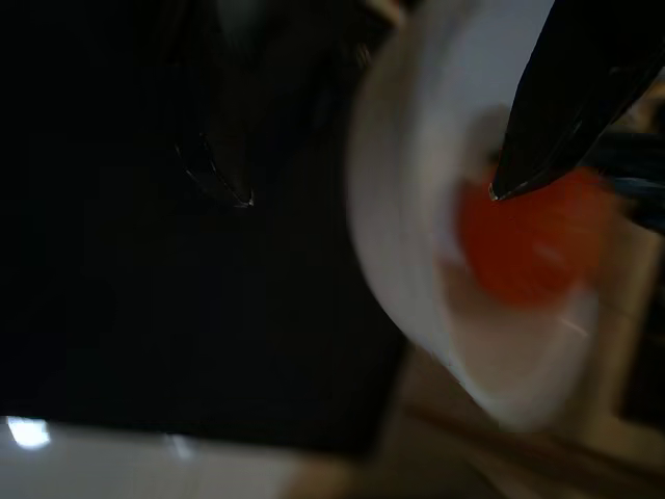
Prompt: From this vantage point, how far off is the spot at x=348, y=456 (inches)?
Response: 34.1

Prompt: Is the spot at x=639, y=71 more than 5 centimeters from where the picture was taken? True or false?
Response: True.

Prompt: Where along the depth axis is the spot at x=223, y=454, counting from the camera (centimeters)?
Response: 77.5

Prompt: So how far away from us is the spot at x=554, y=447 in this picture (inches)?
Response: 33.2

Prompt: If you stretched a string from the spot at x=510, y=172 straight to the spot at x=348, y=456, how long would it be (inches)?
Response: 34.9

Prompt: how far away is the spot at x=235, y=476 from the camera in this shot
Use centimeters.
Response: 79.3

